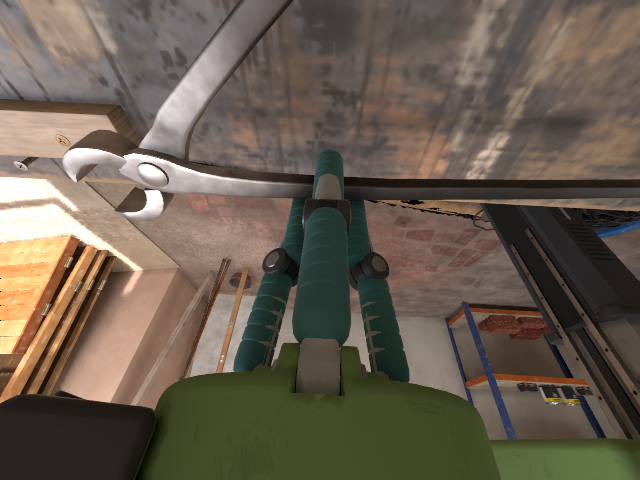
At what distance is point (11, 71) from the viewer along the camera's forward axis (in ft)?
0.493

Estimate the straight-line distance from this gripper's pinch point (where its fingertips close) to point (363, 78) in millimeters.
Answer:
78

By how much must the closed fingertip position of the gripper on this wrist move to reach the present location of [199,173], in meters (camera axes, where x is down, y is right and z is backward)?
(-0.011, -0.065, 0.010)

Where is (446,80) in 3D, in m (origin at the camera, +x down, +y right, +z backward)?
(-0.094, 0.074, -0.143)

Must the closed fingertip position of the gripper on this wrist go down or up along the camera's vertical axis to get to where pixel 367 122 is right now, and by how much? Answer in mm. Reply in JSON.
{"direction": "up", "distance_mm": 57}

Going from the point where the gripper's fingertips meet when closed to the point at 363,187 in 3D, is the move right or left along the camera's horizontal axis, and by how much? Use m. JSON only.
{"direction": "right", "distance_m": 0.018}

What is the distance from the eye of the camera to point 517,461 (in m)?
0.345

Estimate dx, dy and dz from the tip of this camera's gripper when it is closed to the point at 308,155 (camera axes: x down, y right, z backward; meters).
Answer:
(-0.042, -0.013, -0.054)

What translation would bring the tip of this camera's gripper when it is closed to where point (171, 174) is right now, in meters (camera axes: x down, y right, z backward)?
(-0.011, -0.079, 0.010)

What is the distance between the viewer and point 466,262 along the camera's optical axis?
176.8cm

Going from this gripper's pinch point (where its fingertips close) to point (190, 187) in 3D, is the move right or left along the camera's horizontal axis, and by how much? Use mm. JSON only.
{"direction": "left", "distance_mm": 72}

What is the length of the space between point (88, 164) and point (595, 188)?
9.79 inches

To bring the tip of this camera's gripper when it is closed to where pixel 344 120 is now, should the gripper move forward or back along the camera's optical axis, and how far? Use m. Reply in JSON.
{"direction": "forward", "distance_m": 0.032}

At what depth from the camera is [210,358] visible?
2.069 metres

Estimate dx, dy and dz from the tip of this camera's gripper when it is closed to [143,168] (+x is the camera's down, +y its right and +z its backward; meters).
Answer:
(-0.012, -0.089, 0.014)

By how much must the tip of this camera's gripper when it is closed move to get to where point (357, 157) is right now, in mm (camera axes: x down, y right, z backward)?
(-40, 24, -53)

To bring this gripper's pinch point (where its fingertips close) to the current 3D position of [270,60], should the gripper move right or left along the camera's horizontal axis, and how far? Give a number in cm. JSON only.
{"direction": "left", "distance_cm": 3.3}

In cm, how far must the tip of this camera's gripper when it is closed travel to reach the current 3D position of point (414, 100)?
8.8
